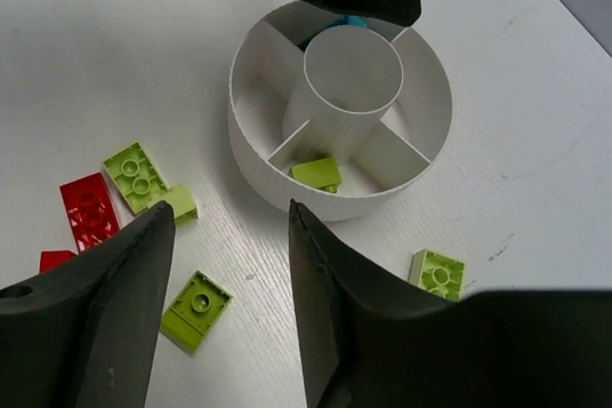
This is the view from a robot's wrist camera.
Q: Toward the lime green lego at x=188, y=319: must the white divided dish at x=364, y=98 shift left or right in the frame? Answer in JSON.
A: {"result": "left"}
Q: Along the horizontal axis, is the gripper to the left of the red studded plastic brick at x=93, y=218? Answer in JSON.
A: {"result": false}
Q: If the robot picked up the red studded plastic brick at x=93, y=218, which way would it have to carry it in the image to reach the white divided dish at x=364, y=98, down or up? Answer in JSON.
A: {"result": "up"}
